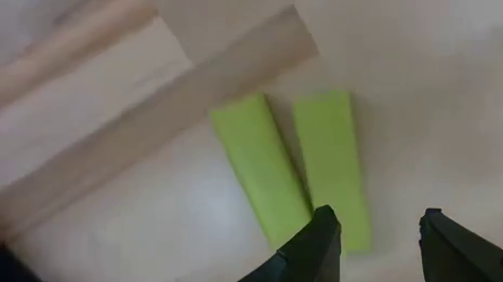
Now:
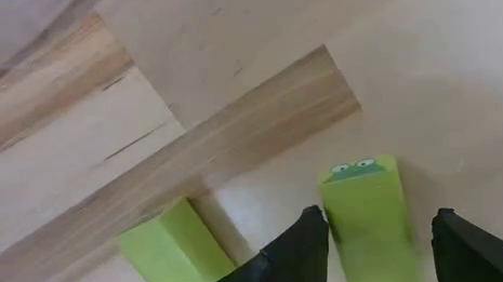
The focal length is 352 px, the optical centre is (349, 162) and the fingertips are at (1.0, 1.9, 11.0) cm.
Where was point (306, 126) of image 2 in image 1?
[281, 64]
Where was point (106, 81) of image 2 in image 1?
[137, 26]
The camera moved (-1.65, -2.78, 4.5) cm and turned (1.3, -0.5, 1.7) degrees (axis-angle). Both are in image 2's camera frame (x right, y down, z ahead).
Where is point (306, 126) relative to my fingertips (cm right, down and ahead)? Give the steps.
Match in image 1: (281, 64)
Lens distortion: small
With the camera's turn undone = (281, 64) rotated by (-1.3, 0.5, -1.7) degrees = (282, 75)
Disparity in y = 75 - 126 = -51 px
Pixels from centre = 75 - 162 = -87 px
Depth = (focal length × move down - pixels from centre × move ahead) / disparity = (352 × (-2.78) - (-87) × 4.5) / (-51) = (-978.56 - (-391.5)) / (-51) = -587.06 / (-51) = 11.5 cm
Right of the camera = (x - centre x) × depth / focal length = (306 - 349) × 11.5 / 352 = -1.4 cm
Down from the camera = (y - centre y) × depth / focal length = (126 - 162) × 11.5 / 352 = -1.2 cm
Offset = (right, down, depth) - fingertips = (-1.4, -1.2, 11.5) - (1.0, 1.9, 11.0) = (-2.4, -3.1, 0.5) cm
Is that point where the fingertips would close? no
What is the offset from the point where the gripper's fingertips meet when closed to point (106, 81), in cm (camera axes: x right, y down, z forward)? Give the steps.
Match in image 1: (137, 26)
Lens distortion: small
With the camera's turn undone = (137, 26) rotated by (-1.3, 0.5, -1.7) degrees = (139, 42)
Disparity in y = 42 - 81 = -39 px
Pixels from centre = 42 - 162 = -120 px
Depth = (focal length × move down - pixels from centre × move ahead) / disparity = (352 × (-2.78) - (-120) × 4.5) / (-39) = (-978.56 - (-540)) / (-39) = -438.56 / (-39) = 11.2 cm
Right of the camera = (x - centre x) × depth / focal length = (106 - 349) × 11.2 / 352 = -7.7 cm
Down from the camera = (y - centre y) × depth / focal length = (81 - 162) × 11.2 / 352 = -2.6 cm
Offset = (right, down, depth) - fingertips = (-7.7, -2.6, 11.2) - (1.0, 1.9, 11.0) = (-8.7, -4.5, 0.2) cm
Is that point where the fingertips would close? no
